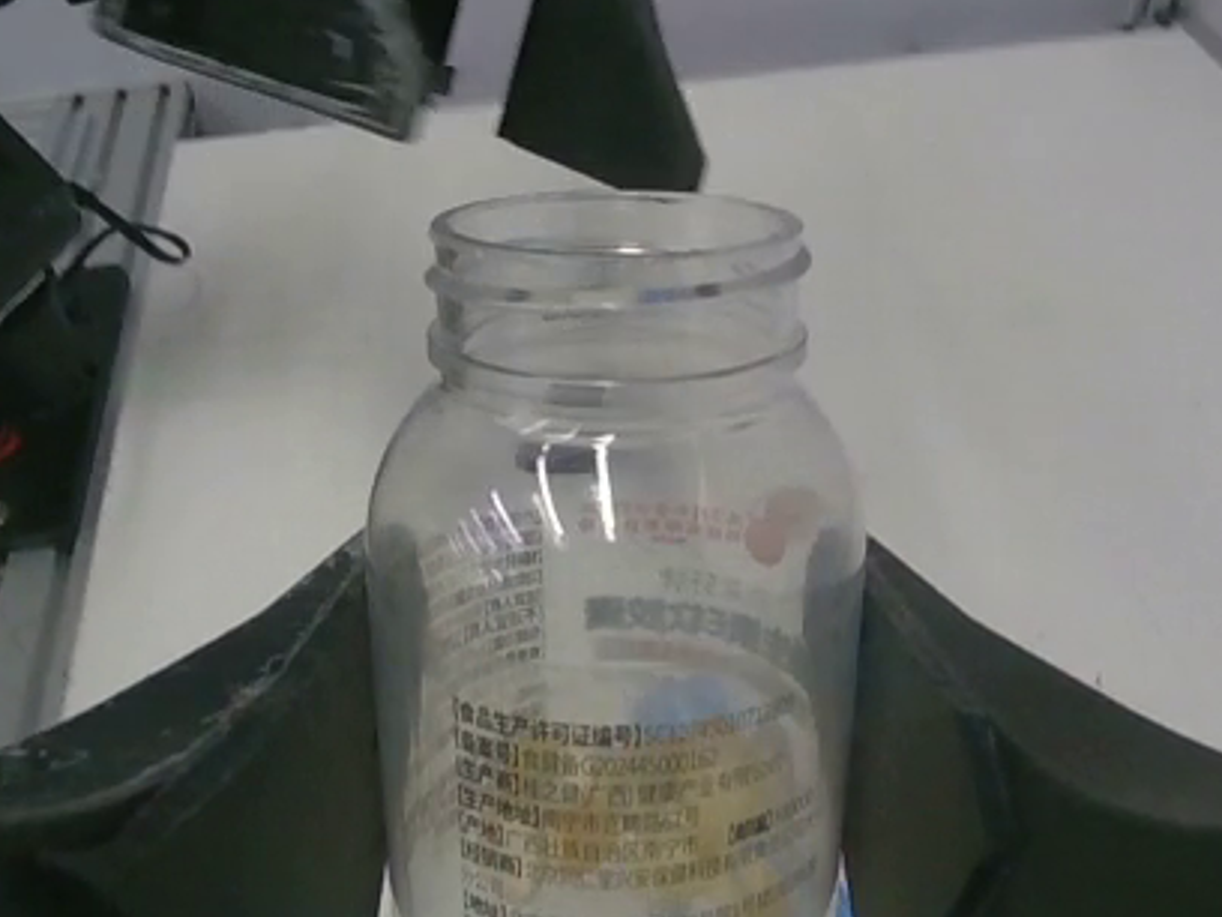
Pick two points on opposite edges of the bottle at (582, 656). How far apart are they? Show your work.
Actual size ≈ 4.8 cm
Edge pixels: (375, 656), (855, 656)
Apparent size = 855 − 375 = 480 px
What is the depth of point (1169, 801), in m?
0.065
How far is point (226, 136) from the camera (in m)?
0.845
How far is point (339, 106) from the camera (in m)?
0.230
